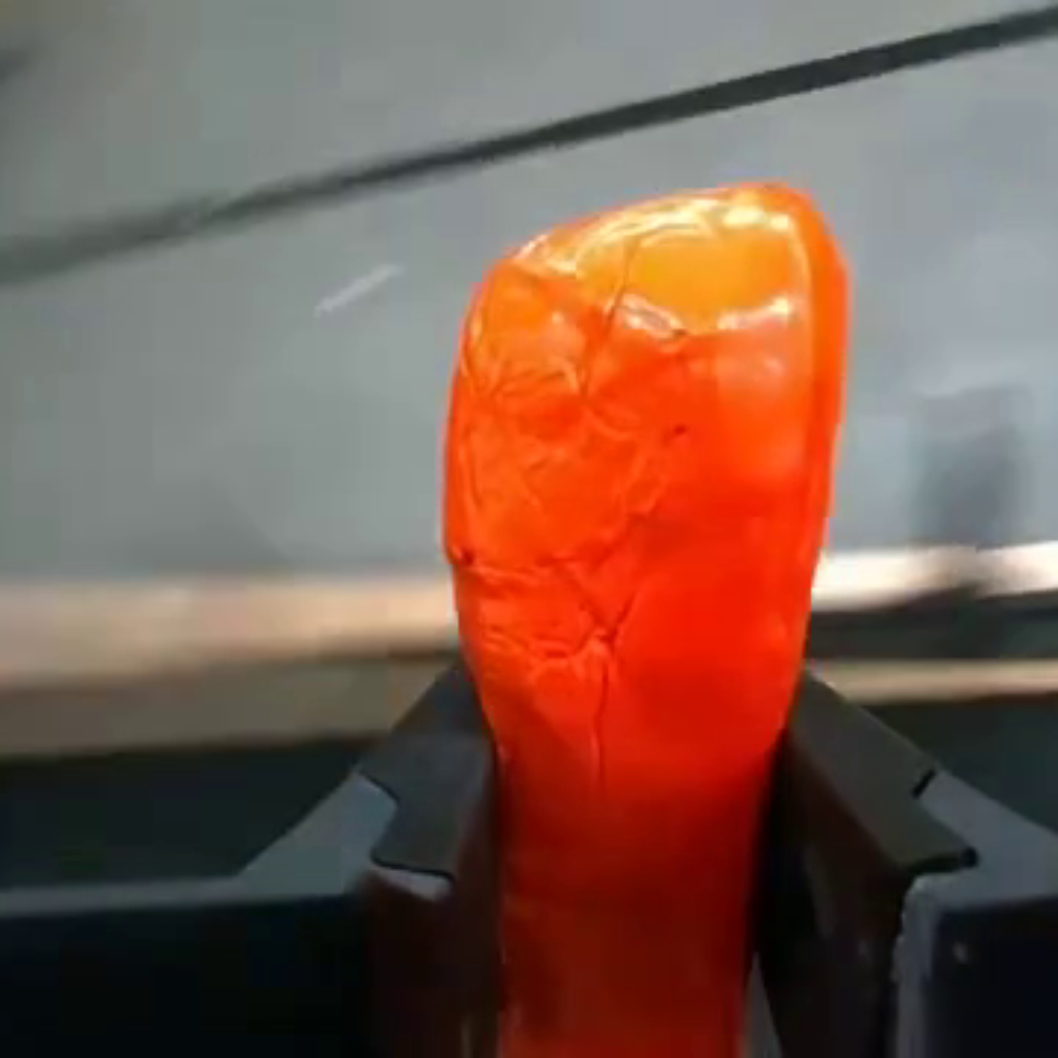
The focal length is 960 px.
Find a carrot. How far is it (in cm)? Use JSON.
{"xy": [650, 357], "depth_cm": 7.4}
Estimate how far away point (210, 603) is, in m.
0.452
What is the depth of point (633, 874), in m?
0.081
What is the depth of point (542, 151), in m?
1.790
